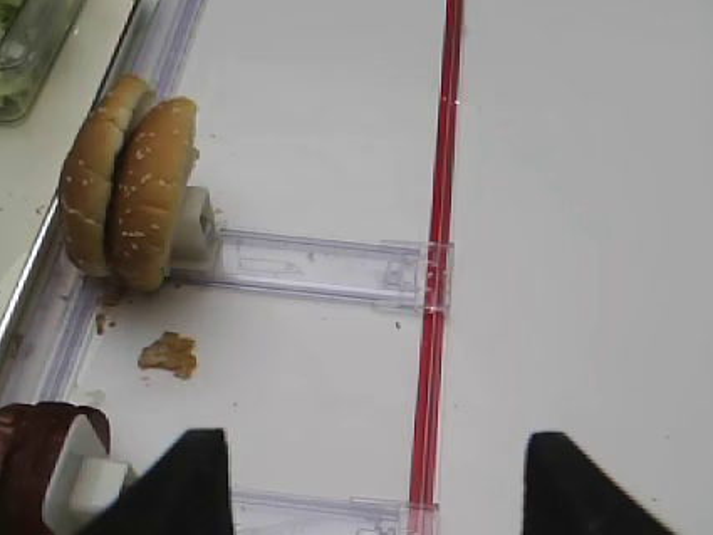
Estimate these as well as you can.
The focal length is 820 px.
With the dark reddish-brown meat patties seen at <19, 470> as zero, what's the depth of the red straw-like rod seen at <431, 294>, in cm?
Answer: 10.8 cm
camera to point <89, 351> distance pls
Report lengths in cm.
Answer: 36.9 cm
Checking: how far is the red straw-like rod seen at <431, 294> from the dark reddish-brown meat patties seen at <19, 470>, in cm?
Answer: 19.3 cm
